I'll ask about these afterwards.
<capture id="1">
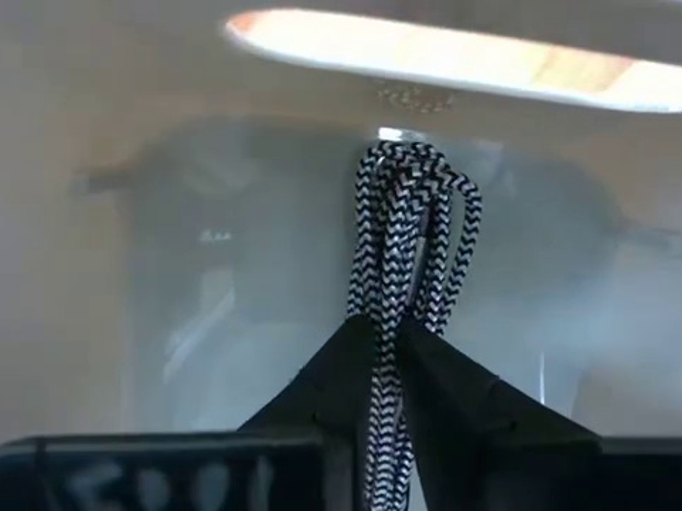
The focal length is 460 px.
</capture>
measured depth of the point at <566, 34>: 4.2 inches
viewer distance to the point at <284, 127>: 4.2 inches
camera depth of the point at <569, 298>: 5.0 inches
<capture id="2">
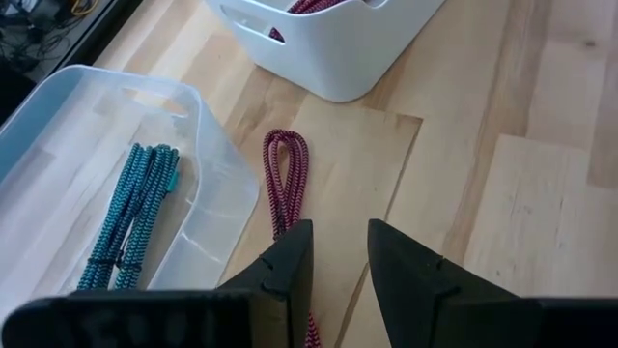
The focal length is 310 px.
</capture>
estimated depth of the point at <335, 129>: 8.6 inches
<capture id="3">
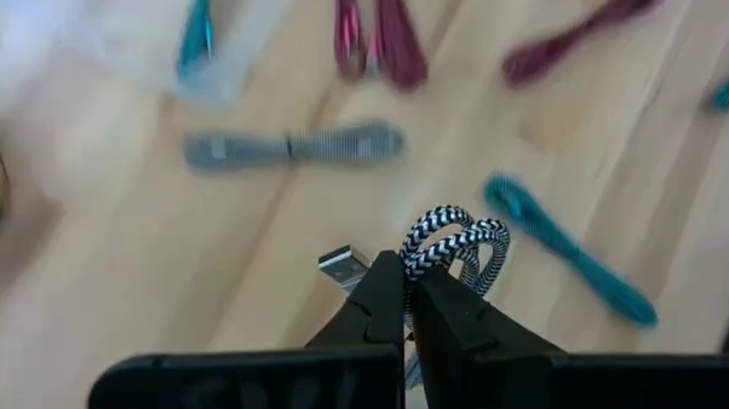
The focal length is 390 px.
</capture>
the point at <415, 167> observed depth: 12.6 inches
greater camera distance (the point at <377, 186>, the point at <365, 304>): the point at <377, 186>
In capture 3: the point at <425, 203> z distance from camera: 12.5 inches
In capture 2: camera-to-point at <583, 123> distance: 6.9 inches
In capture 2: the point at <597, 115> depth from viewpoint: 6.8 inches
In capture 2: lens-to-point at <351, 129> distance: 8.5 inches
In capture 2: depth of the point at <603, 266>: 5.7 inches
